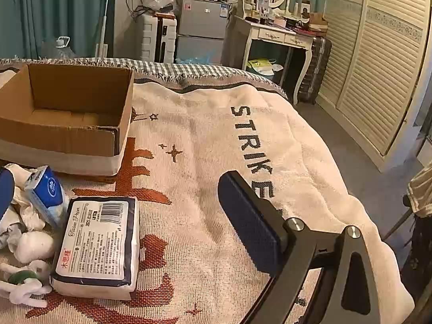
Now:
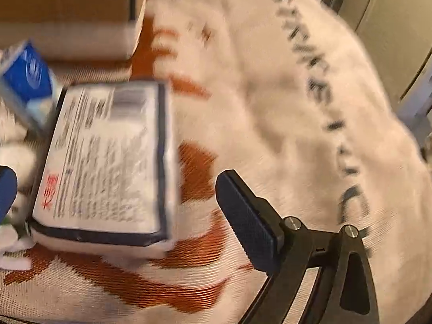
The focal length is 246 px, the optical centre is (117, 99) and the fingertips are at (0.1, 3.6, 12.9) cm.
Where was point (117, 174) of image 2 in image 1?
[104, 250]
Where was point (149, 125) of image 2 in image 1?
[123, 225]
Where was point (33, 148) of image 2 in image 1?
[50, 234]
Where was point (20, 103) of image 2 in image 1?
[43, 207]
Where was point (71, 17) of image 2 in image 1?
[75, 150]
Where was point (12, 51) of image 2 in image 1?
[38, 174]
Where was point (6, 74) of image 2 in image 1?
[34, 190]
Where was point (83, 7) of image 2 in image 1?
[84, 145]
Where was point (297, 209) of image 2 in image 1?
[232, 275]
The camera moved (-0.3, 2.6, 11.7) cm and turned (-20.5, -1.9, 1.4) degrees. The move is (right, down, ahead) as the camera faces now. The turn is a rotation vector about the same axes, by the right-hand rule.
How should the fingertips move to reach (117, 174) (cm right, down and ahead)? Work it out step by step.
Same point in image 1: (104, 250)
Lens distortion: too large to triangulate
Depth by eye ≈ 12.6 cm
Right of the camera ≈ 0.0 cm
Down from the camera ≈ 4.0 cm
From the fingertips = (right, down, depth) − fingertips = (0.0, 4.0, 12.6) − (0.1, 3.6, 12.9) = (-0.1, 0.4, -0.3) cm
Between the fingers? yes
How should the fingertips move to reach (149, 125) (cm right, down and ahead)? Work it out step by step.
Same point in image 1: (123, 225)
Lens distortion: too large to triangulate
Depth by eye ≈ 14.5 cm
Right of the camera = (x − centre x) × depth ÷ focal length = (149 − 117) × 14.5 ÷ 246 = 1.9 cm
Down from the camera = (y − centre y) × depth ÷ focal length = (125 − 99) × 14.5 ÷ 246 = 1.5 cm
From the fingertips = (right, down, depth) − fingertips = (1.9, 1.5, 14.5) − (0.1, 3.6, 12.9) = (1.8, -2.1, 1.6) cm
Between the fingers? no
